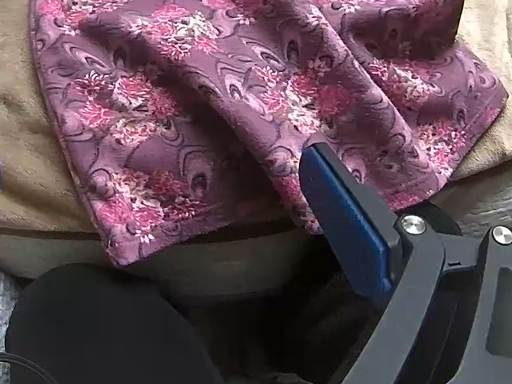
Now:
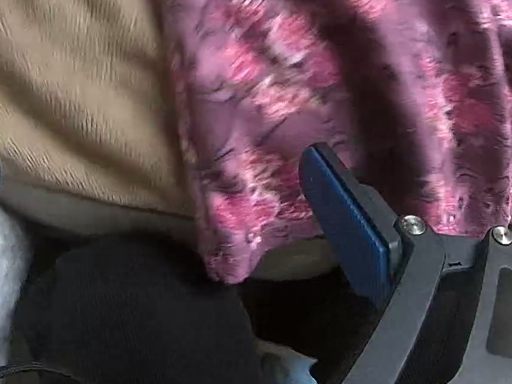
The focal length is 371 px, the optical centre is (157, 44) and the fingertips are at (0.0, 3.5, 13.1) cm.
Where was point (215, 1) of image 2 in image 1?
[74, 81]
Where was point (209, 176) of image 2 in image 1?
[89, 190]
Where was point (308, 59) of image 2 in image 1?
[148, 102]
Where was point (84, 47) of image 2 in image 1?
[8, 131]
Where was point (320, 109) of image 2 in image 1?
[166, 132]
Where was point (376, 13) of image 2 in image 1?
[184, 54]
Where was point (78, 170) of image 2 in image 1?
[20, 210]
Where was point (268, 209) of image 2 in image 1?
[153, 213]
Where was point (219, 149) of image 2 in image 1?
[89, 170]
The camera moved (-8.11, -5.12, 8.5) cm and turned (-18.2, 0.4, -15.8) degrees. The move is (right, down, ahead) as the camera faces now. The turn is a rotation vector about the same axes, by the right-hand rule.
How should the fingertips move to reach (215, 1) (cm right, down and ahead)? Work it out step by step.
Same point in image 1: (74, 81)
Lens distortion: small
With the camera's turn undone = (74, 81) rotated by (18.2, -0.4, 15.8) degrees = (78, -62)
Shift in x = 78 - 215 = -137 px
Pixels from centre = 78 - 157 = -79 px
Depth = (focal length × move right - pixels from centre × move ahead) / shift = (371 × (-8.11) - (-79) × 8.5) / (-137) = (-3008.81 - (-671.5)) / (-137) = -2337.31 / (-137) = 17.1 cm
Right of the camera = (x - centre x) × depth / focal length = (215 - 157) × 17.1 / 371 = 2.7 cm
Down from the camera = (y - centre y) × depth / focal length = (1 - 44) × 17.1 / 371 = -2.0 cm
From the fingertips = (right, down, depth) - fingertips = (2.7, -2.0, 17.1) - (0.0, 3.5, 13.1) = (2.7, -5.5, 4.0) cm
Is that point where the fingertips would close? no
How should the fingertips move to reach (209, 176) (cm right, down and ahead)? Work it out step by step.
Same point in image 1: (89, 190)
Lens distortion: too large to triangulate
Depth by eye ≈ 15.7 cm
Right of the camera ≈ 2.3 cm
Down from the camera ≈ 5.9 cm
From the fingertips = (right, down, depth) - fingertips = (2.3, 5.9, 15.7) - (0.0, 3.5, 13.1) = (2.3, 2.4, 2.6) cm
Is that point where the fingertips would close? no
